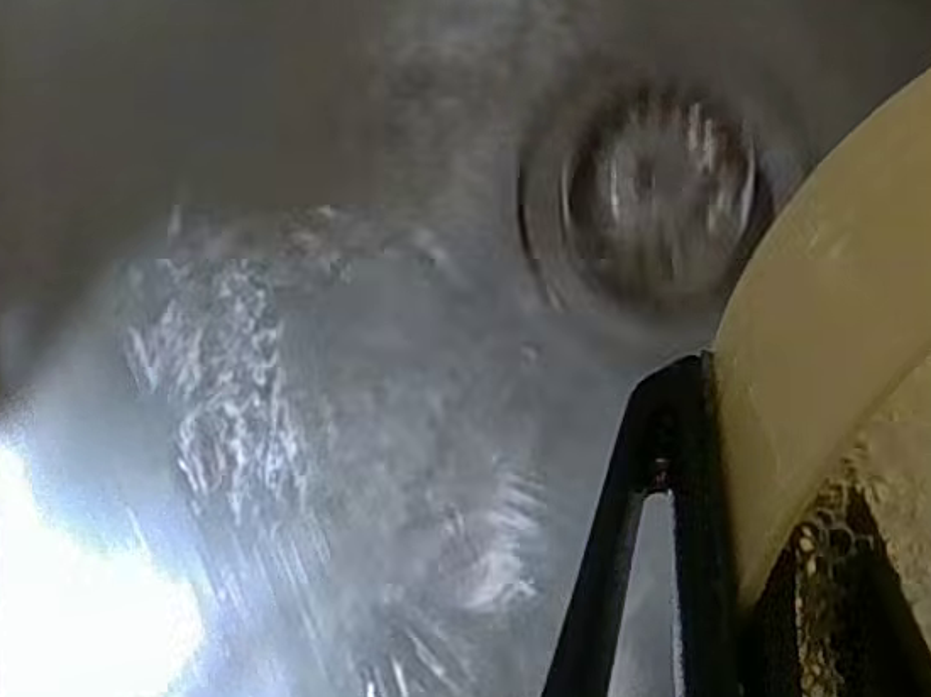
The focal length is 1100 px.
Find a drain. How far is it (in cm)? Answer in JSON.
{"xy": [657, 178], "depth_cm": 41.5}
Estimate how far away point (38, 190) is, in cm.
34.7
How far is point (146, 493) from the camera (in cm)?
36.6
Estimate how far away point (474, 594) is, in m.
0.407
